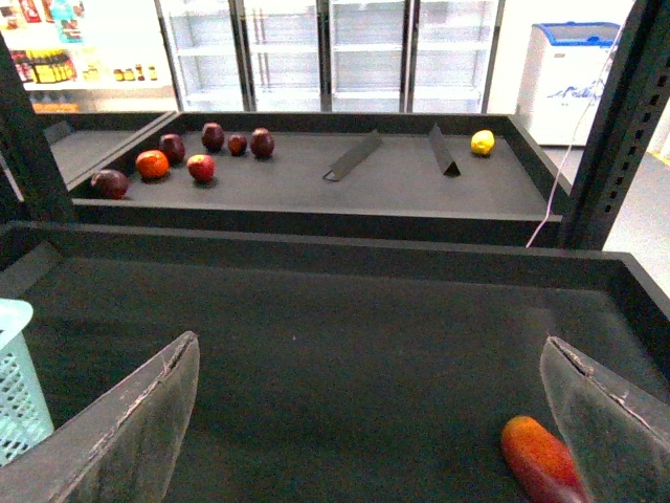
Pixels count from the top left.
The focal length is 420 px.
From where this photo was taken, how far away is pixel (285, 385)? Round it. 57 centimetres.
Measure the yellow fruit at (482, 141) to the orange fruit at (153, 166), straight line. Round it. 92 centimetres.
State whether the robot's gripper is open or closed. Open
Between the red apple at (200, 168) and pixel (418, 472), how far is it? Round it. 89 centimetres.
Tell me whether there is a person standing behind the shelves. No, there is no person in view.
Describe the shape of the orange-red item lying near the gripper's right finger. Elongated and rounded at the end
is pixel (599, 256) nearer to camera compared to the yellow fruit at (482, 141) Yes.
